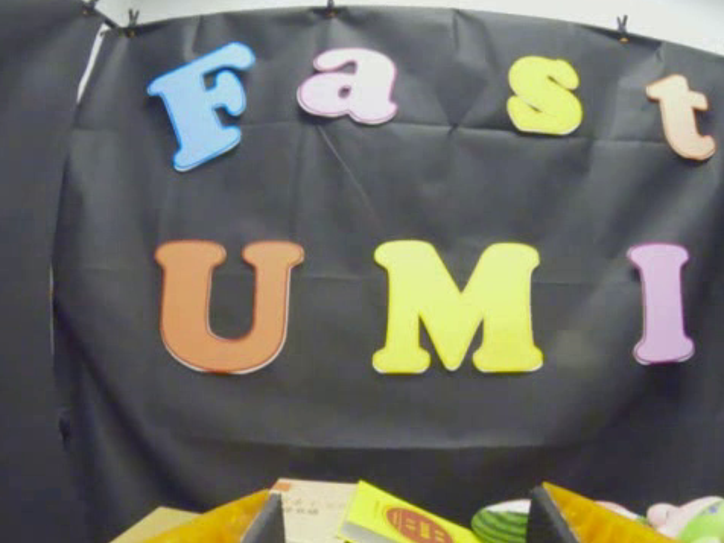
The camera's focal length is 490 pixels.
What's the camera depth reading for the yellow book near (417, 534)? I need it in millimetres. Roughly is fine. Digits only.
665
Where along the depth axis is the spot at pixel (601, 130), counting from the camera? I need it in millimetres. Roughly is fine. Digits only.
1012
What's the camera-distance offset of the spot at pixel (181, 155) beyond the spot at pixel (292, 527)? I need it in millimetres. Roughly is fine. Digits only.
379
